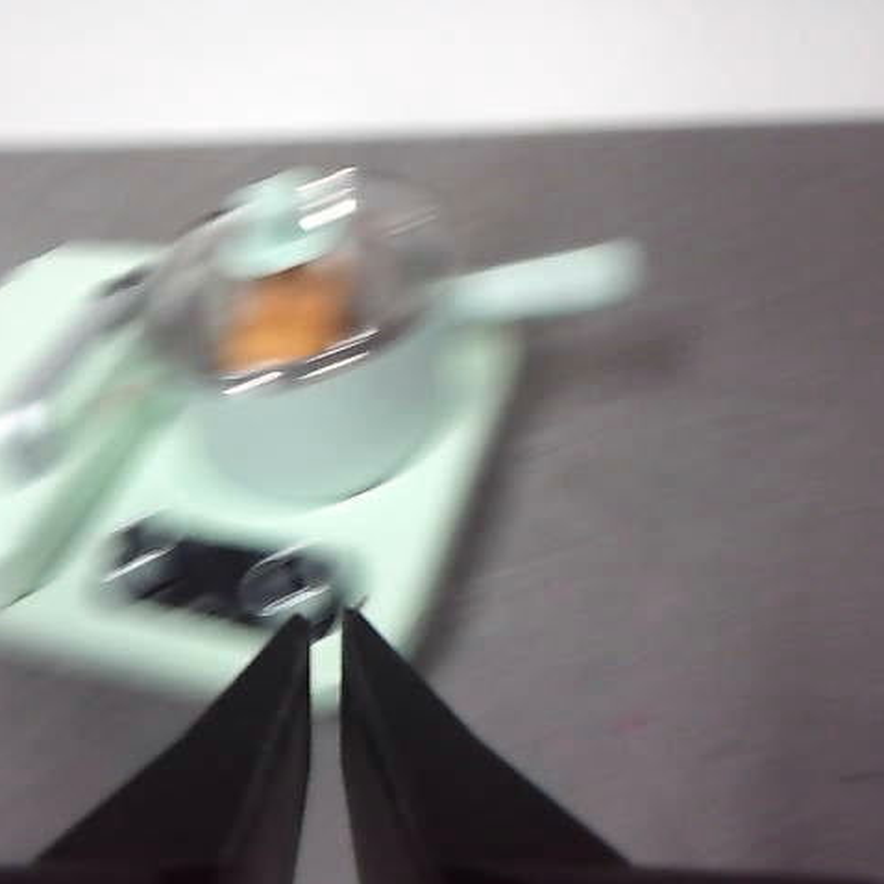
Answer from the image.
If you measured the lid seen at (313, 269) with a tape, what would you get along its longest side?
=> around 15.3 cm
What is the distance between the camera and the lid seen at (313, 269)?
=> around 40.5 cm
